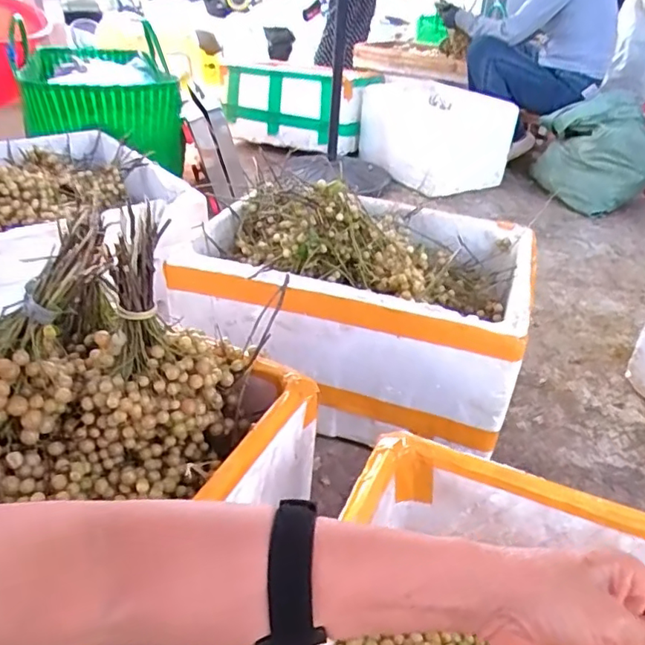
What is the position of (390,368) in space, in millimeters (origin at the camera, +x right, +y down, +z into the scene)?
(105, 72, 867)

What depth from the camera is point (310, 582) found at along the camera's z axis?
0.279m

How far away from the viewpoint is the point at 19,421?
21.66 inches

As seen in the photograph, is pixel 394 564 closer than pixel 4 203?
Yes

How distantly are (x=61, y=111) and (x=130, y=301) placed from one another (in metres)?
1.078

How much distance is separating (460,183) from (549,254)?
464 mm

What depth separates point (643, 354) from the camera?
1.091 metres

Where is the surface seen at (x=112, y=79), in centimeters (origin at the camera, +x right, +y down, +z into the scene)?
(-57.1, -65.9, 152.9)

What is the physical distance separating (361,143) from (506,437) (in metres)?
1.328

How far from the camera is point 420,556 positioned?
0.962 ft

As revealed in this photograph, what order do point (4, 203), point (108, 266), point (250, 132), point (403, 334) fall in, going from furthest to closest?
point (250, 132)
point (4, 203)
point (403, 334)
point (108, 266)

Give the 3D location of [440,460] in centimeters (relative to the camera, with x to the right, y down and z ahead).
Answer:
(13.0, 15.2, 62.1)

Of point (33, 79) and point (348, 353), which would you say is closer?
point (348, 353)

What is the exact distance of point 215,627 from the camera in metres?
0.270

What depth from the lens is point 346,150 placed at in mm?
2062

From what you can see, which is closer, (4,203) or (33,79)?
(4,203)

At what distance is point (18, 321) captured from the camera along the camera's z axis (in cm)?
54.5

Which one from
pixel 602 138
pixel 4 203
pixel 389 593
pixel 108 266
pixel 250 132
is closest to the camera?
pixel 389 593

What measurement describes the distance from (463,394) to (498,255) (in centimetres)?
37.7

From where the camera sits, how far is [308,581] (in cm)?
28.0

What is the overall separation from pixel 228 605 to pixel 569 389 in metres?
1.024

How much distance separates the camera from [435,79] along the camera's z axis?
201.1cm

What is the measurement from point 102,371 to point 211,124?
121.6 cm
